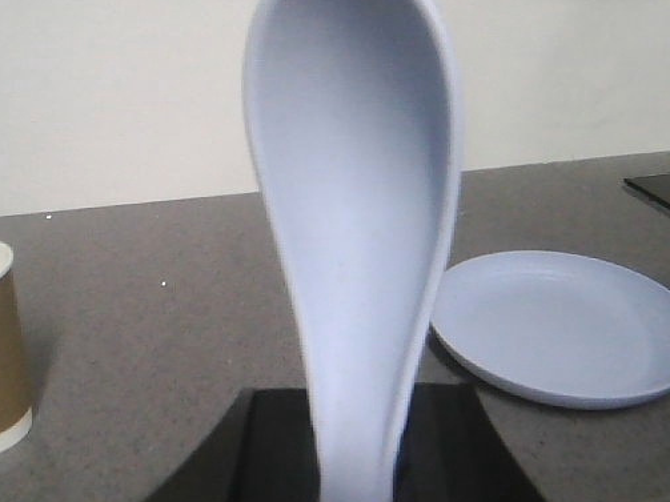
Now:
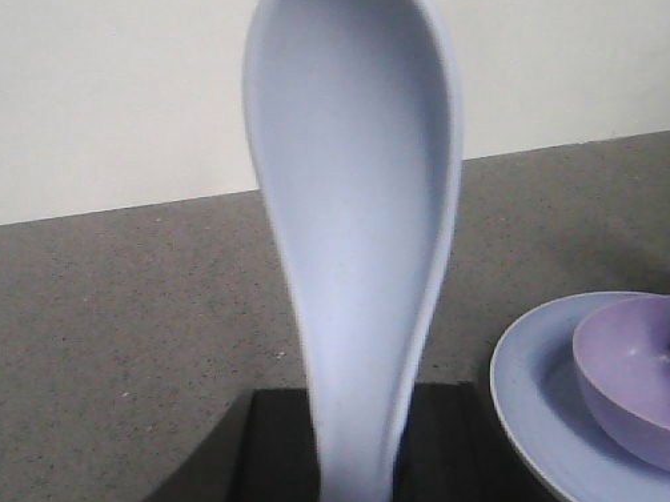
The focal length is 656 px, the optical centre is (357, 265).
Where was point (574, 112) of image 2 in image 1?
[537, 137]
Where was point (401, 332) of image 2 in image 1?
moved
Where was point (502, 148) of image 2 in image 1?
[477, 165]
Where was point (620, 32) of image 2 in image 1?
[571, 73]
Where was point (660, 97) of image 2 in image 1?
[610, 127]
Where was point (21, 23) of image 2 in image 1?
[108, 57]
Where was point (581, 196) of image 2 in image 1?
[534, 199]
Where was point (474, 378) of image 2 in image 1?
hidden
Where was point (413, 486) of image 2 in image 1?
on the gripper
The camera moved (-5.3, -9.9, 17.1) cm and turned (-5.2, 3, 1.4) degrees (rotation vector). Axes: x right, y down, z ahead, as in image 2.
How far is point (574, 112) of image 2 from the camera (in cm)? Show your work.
Same point in image 1: (537, 137)
Lens distortion: small
With the camera's turn undone = (537, 137) rotated by (5.2, -3, -1.4) degrees = (500, 72)
Shift in x = 500 − 574 = -74 px
Pixels from centre = 500 − 357 = 143 px
Depth = (focal length × move right − pixels from centre × move ahead) / shift = (656 × (-5.3) − 143 × 17.1) / (-74) = (-3476.8 − 2445.3) / (-74) = -5922.1 / (-74) = 80.0 cm
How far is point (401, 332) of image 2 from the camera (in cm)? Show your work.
Same point in image 1: it moved, so can't triangulate
Depth ≈ 10.8 cm
